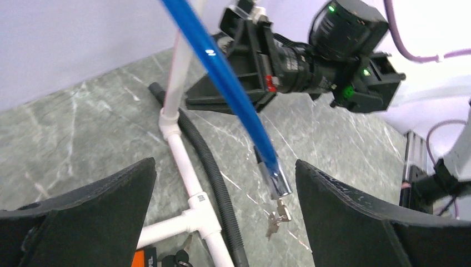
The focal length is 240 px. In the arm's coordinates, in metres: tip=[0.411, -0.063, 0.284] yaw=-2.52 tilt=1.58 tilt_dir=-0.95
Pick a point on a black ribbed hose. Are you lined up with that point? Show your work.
Black ribbed hose: at (229, 225)
Going straight down, the gripper lands at: (171, 256)
Error right in the image ≈ 0.084 m
Error up in the image ≈ 0.052 m
Image right, in the arm's axes = (cos(yaw), sin(yaw)) = (cos(-2.52), sin(-2.52)) = (-0.813, -0.582)
Image up, in the arm's axes = (-sin(yaw), cos(yaw)) = (0.582, -0.813)
Move = error right * image right + error up * image up = 0.084 * (-0.813, -0.582) + 0.052 * (0.582, -0.813) = (-0.038, -0.091) m
New position = tip + move = (0.411, -0.063) + (-0.038, -0.091) = (0.373, -0.154) m
Distance to move = sqrt((-0.038)^2 + (-0.091)^2) = 0.099 m
Lined up (within 0.02 m)? 0.099 >= 0.02, so no
